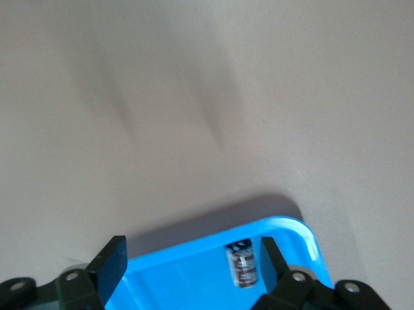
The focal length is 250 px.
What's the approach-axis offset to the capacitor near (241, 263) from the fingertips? Around 9.4 cm to go.
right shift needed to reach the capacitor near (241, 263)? Yes.
